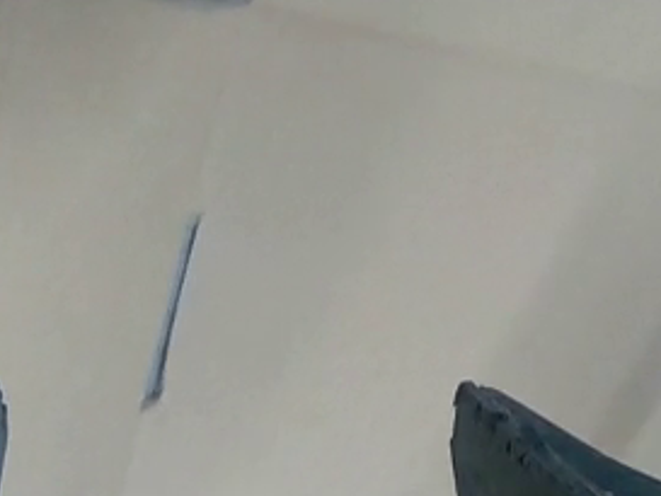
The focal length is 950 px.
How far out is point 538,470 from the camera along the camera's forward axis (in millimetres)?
106

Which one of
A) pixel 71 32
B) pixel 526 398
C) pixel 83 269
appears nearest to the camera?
pixel 71 32

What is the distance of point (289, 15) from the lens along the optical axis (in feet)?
0.84

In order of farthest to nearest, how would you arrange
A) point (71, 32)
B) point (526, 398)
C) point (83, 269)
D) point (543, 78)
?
1. point (526, 398)
2. point (543, 78)
3. point (83, 269)
4. point (71, 32)

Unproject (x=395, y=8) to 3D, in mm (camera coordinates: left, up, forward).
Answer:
(-18, 68, 274)

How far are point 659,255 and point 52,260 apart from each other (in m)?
0.25

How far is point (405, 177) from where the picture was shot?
0.989 ft

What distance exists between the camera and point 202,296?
0.908 feet

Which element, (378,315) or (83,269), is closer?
(83,269)

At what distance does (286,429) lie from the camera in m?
0.32

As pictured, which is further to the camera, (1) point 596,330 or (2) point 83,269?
(1) point 596,330

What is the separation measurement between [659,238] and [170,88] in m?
0.23

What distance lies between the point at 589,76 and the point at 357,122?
93 mm

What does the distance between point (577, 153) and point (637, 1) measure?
53 millimetres

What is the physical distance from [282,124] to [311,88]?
0.01m

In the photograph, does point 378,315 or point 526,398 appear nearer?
point 378,315

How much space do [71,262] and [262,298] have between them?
0.06 meters

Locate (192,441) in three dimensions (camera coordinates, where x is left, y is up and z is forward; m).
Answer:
(0.044, -0.061, 0.296)

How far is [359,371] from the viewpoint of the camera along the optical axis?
12.79 inches

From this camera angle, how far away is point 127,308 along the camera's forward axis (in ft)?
0.86

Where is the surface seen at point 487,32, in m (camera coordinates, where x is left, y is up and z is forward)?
(-0.047, 0.065, 0.296)

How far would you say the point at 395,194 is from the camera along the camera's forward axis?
302 mm

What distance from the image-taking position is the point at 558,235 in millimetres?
353
